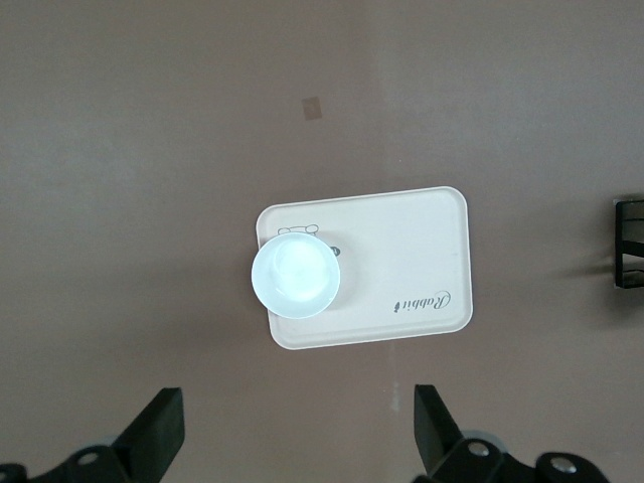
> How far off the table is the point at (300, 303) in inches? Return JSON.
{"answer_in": 0.9}
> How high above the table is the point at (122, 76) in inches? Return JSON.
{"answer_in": 0.0}
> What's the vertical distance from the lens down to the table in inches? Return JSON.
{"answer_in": 22.4}
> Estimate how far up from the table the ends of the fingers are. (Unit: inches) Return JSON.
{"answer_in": 16.4}
